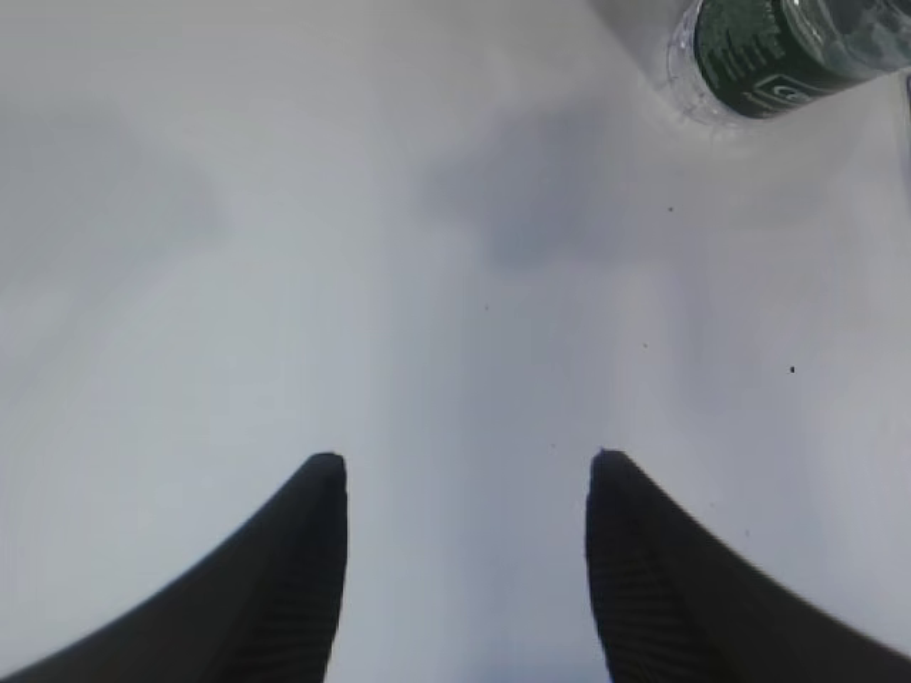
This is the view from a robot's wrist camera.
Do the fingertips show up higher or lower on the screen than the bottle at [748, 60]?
lower

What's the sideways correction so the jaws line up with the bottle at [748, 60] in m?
0.102 meters right

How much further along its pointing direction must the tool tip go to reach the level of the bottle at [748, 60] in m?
0.171 meters

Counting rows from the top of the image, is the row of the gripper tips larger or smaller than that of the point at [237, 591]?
smaller

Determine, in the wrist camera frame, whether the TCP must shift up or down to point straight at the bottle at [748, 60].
up

